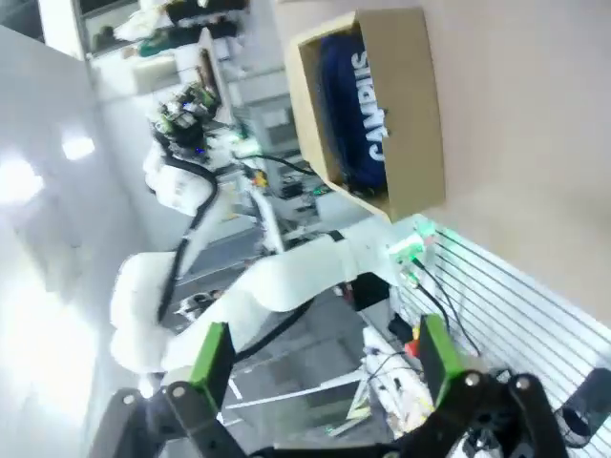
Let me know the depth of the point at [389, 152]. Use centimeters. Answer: About 36.4 cm from the camera.
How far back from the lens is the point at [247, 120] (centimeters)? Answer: Estimated at 216.2 cm.
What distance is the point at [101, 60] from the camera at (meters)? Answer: Roughly 4.313 m.
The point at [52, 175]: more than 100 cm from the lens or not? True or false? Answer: True
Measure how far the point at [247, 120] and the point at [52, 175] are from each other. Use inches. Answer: Around 86.3 in.
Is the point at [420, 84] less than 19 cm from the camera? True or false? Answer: False
